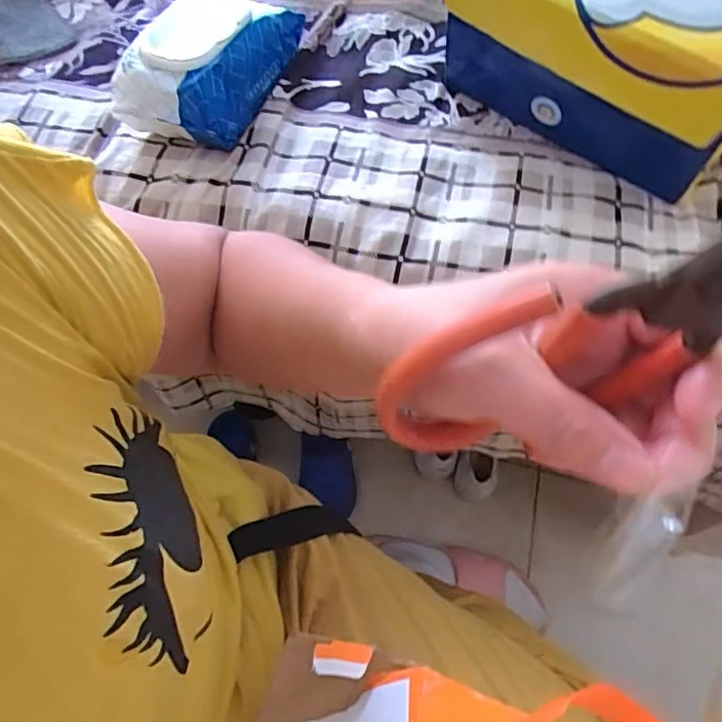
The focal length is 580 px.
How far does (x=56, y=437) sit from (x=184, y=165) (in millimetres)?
292

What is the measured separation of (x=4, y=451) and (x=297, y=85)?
39.7cm

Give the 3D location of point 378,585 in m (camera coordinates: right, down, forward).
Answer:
(0.013, 0.177, 0.473)

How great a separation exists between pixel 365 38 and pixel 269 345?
356 mm

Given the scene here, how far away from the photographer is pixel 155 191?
0.449 meters

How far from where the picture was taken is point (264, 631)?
40.9cm

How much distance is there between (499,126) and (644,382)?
34.6cm

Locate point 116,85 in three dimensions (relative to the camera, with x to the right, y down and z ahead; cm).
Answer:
(-19.4, -21.9, 43.6)

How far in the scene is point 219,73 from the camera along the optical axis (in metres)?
0.429

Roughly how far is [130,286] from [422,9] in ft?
1.408

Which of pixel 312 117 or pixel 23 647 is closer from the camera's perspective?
pixel 23 647

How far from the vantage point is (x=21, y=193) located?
22.9cm

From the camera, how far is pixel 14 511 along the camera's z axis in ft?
0.697

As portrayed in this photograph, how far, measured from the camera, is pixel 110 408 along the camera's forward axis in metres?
0.265

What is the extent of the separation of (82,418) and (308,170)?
276 millimetres

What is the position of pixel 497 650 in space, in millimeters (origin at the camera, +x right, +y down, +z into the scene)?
(106, 224, 471)

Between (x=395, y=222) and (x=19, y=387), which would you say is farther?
(x=395, y=222)

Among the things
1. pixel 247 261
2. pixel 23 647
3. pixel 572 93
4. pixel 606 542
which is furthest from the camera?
pixel 606 542

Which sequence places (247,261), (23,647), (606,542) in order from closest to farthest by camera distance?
(23,647) < (247,261) < (606,542)

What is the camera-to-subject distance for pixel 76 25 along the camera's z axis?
0.540m

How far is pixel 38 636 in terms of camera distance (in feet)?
0.728

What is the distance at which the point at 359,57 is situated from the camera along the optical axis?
1.665 ft

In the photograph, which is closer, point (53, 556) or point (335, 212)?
point (53, 556)
